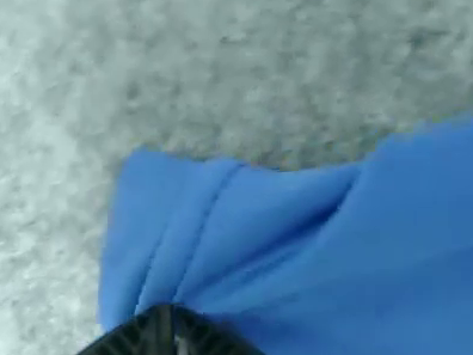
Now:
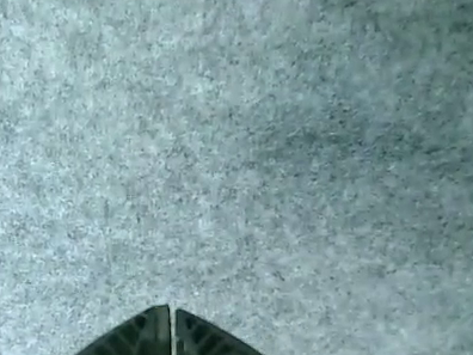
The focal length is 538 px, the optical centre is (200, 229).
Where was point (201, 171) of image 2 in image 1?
out of view
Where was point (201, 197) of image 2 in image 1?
out of view
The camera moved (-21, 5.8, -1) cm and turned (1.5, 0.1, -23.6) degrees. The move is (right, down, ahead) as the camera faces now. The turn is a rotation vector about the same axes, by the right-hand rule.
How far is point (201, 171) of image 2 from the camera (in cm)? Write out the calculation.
In image 1: out of view, so can't triangulate
Estimated depth ≈ 18.1 cm
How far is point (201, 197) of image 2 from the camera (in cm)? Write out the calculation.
In image 1: out of view, so can't triangulate
Estimated depth ≈ 18.3 cm
